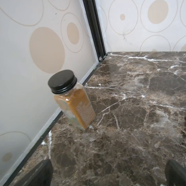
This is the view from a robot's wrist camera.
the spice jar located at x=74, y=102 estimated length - 10.7 cm
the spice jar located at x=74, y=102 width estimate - 5.1 cm
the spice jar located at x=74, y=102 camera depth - 19.2 cm
